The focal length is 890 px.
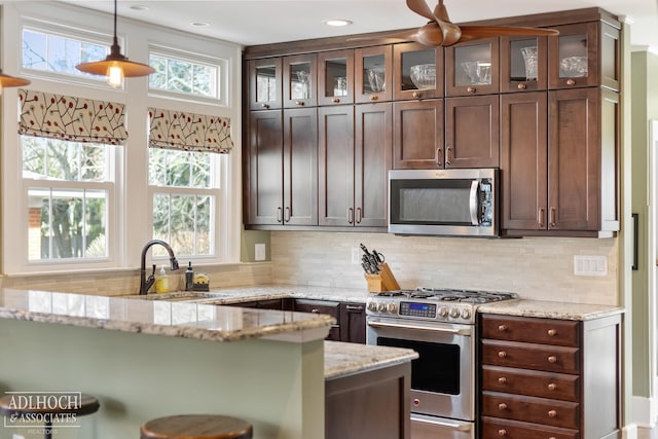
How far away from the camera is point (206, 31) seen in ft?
19.5

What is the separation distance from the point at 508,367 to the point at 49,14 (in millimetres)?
3333

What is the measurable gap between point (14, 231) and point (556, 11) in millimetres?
3367

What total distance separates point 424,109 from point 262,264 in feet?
6.09

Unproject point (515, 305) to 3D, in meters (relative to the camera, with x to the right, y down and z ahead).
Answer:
(1.10, 0.51, 5.24)

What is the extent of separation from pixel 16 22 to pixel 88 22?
507mm

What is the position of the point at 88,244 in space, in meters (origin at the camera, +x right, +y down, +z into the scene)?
(-1.48, 0.15, 5.48)

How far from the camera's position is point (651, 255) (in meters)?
6.28

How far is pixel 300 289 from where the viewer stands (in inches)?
247

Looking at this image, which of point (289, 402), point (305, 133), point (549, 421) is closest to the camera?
point (289, 402)

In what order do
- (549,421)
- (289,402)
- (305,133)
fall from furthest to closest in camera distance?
(305,133) > (549,421) > (289,402)

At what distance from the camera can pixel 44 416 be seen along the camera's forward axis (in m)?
3.28

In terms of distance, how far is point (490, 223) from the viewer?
5355 mm

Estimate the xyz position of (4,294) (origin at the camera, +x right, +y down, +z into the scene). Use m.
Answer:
(-1.36, 0.31, 3.73)

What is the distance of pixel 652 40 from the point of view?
234 inches

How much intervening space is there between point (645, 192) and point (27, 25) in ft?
13.7

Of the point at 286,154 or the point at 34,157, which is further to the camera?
the point at 286,154

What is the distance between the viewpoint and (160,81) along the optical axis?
591 cm

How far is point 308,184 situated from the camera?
6.20 metres

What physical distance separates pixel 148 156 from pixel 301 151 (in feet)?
3.54

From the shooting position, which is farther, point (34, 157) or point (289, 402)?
point (34, 157)

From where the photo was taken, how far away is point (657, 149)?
21.1 feet

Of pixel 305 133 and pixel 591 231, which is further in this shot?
pixel 305 133
